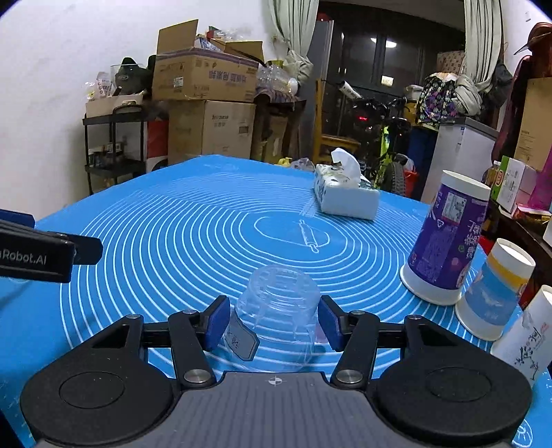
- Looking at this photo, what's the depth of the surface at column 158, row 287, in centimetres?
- 20.4 cm
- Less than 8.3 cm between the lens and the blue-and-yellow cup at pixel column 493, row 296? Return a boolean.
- False
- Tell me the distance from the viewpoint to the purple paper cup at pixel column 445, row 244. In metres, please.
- 0.206 m
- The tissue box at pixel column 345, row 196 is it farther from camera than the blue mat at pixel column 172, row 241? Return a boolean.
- True
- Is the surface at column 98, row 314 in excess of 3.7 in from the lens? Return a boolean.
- True
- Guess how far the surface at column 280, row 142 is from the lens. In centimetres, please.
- 178.2 cm
